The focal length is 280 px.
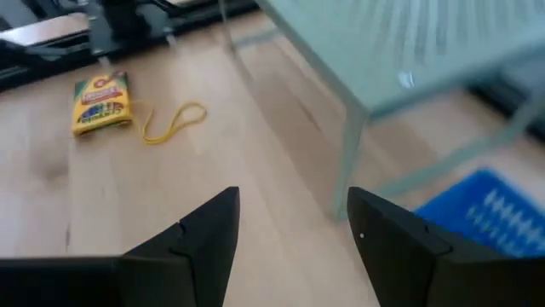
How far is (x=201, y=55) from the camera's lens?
426 mm

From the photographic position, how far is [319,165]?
29.8 centimetres

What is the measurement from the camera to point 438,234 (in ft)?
0.23

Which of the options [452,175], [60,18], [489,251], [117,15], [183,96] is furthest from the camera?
[60,18]

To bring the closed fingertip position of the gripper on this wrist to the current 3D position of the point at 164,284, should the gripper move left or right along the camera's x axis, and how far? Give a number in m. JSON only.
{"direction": "left", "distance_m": 0.028}

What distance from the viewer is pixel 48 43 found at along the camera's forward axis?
44.3 centimetres

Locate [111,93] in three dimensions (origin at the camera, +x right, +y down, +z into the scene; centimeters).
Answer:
(-21.9, -8.0, 37.6)

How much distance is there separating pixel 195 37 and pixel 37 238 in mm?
345

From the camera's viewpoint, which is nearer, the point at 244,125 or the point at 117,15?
the point at 244,125

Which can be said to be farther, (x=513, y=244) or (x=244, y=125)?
(x=244, y=125)

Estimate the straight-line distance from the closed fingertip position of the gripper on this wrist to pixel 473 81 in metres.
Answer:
0.13

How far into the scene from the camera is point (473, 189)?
0.22m

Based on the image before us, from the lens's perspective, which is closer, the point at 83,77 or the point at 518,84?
the point at 518,84

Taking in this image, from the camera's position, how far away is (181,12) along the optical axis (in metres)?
0.47

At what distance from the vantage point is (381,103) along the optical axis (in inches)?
5.45

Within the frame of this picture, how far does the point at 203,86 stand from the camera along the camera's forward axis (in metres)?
0.38

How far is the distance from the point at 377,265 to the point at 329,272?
16.8cm

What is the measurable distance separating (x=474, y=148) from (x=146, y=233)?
1.151 ft

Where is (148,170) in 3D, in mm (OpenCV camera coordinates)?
(-139, 21, 312)

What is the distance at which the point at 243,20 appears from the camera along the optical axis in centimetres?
47.2

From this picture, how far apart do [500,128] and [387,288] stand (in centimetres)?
32.4

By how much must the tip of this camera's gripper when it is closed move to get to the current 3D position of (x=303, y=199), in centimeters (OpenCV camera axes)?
(2.2, 2.9, 16.8)

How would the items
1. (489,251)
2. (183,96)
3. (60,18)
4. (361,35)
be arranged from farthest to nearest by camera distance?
(60,18)
(183,96)
(361,35)
(489,251)

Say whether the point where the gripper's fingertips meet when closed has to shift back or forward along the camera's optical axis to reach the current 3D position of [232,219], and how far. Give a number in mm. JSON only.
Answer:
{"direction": "back", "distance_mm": 21}

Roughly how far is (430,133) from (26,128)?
0.51m

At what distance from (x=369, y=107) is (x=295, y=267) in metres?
0.16

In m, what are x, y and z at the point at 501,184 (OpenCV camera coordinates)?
(0.178, 0.025, 0.212)
